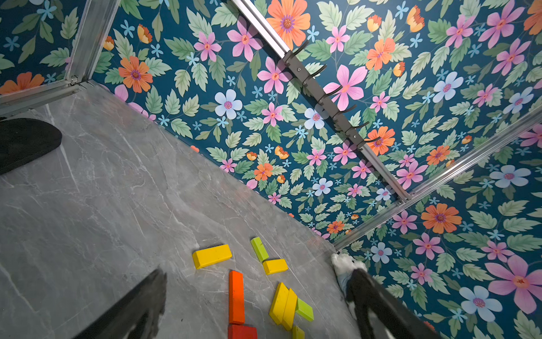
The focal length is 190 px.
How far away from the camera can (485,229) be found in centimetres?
63.1

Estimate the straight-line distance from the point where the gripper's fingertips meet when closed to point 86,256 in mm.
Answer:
315

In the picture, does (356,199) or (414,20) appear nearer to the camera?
(414,20)

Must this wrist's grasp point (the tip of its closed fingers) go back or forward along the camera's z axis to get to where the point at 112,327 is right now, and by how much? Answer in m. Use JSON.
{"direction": "back", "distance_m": 0.035}

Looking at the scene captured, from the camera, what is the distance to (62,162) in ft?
1.077

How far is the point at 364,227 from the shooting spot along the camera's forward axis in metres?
0.939

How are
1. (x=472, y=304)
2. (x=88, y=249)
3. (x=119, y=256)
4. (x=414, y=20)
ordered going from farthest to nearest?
(x=472, y=304) > (x=414, y=20) > (x=119, y=256) > (x=88, y=249)

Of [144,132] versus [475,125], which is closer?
[144,132]

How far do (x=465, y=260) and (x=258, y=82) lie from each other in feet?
2.903

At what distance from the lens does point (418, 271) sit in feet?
2.405

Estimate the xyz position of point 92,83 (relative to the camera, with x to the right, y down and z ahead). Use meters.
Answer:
(-0.466, -0.226, 0.521)

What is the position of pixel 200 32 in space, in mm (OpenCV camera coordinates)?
(-160, -339, 495)

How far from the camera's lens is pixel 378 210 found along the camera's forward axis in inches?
35.69

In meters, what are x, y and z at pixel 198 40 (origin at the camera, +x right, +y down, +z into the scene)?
(-0.167, -0.324, 0.504)

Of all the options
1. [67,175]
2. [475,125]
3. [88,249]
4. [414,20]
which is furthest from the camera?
[475,125]

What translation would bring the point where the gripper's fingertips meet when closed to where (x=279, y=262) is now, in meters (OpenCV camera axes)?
(0.051, 0.200, 0.457)

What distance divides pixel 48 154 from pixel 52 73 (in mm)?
276

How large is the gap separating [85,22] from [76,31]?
0.030 metres

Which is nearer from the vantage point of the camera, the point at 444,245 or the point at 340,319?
the point at 340,319

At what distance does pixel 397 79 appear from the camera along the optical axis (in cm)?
58.1

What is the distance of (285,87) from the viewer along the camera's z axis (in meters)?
0.585

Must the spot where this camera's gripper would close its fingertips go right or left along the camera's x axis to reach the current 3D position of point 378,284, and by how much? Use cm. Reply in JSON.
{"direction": "right", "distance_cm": 4.9}

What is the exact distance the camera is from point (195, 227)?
440mm

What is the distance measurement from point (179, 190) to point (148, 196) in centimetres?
8.0

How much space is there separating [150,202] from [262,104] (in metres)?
0.410

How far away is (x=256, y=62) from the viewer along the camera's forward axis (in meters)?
0.541

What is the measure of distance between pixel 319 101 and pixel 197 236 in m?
0.486
